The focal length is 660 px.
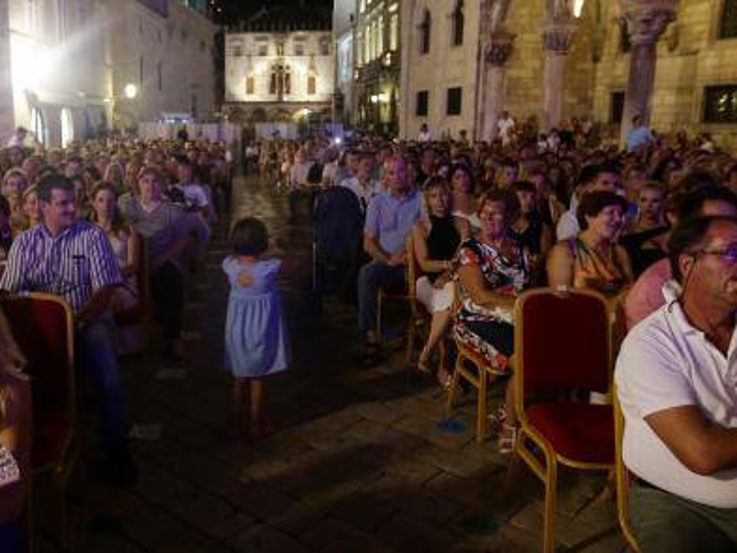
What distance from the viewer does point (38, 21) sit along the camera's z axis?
62.6 ft

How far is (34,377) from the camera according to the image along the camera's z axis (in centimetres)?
322

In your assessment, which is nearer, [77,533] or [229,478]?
[77,533]

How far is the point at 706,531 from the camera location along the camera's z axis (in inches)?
101

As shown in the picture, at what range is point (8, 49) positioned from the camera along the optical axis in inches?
660

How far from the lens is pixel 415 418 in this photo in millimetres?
4759

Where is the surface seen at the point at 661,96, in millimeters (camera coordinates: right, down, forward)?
(7221, -4611, 18185)

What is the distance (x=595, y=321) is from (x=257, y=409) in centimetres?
207

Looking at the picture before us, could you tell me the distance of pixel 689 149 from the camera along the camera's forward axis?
11457mm

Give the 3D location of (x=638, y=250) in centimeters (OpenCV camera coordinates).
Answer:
(180, -19, 491)

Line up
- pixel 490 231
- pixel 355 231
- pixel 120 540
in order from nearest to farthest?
pixel 120 540, pixel 490 231, pixel 355 231

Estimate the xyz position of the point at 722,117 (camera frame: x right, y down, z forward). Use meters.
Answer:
(7.93, -3.70, 16.72)

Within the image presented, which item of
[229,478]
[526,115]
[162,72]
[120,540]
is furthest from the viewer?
[162,72]

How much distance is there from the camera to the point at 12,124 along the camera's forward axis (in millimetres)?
17327

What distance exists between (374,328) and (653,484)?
3489 millimetres

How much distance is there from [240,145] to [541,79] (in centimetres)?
1682

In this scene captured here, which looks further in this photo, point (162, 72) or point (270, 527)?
point (162, 72)

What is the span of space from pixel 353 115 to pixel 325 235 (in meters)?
40.0

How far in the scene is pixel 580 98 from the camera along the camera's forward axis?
20.7 meters

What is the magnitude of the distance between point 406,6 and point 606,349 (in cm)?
2422

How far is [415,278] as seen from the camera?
578 centimetres

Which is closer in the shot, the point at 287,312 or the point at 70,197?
the point at 70,197

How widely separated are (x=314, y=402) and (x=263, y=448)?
80cm
